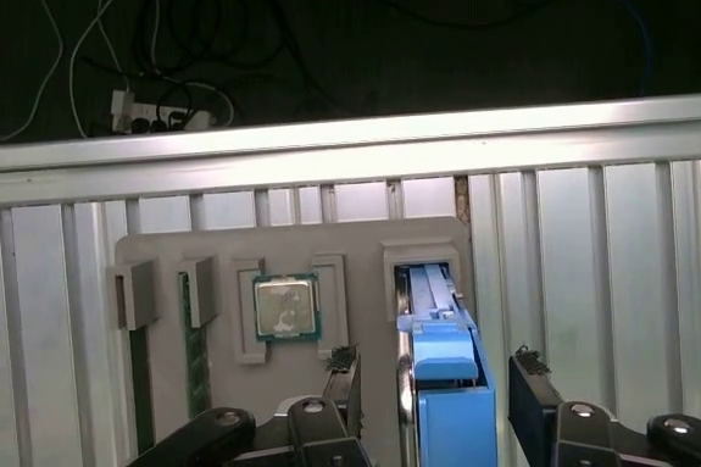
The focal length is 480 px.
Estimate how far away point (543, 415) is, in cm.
10.8
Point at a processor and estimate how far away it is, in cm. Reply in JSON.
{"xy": [287, 306], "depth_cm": 26.8}
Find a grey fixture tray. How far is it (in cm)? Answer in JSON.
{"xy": [365, 243], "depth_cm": 27.9}
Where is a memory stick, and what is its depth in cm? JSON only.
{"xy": [189, 357], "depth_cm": 25.9}
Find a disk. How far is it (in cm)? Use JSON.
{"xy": [446, 399], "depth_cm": 12.8}
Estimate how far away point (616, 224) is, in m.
0.284
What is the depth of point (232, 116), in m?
1.112
